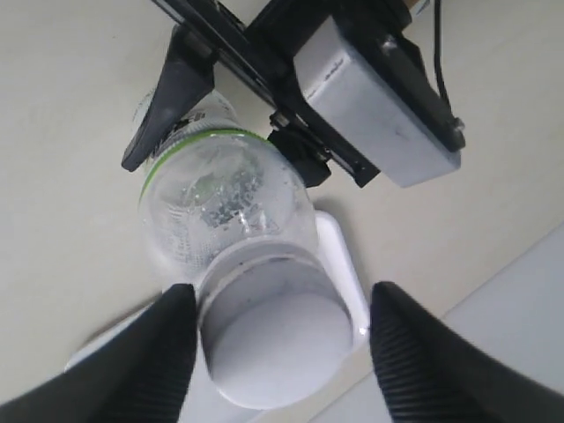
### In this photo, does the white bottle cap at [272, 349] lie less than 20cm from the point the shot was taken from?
Yes

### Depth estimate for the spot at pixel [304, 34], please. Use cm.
Estimated at 19.1cm.

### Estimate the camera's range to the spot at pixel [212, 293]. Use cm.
Depth: 11.3cm.

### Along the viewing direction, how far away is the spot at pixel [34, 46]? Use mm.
259mm from the camera.

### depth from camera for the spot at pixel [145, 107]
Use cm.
The camera is 27.9cm from the spot at pixel [145, 107].

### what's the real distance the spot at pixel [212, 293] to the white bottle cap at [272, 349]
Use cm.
~2.1cm

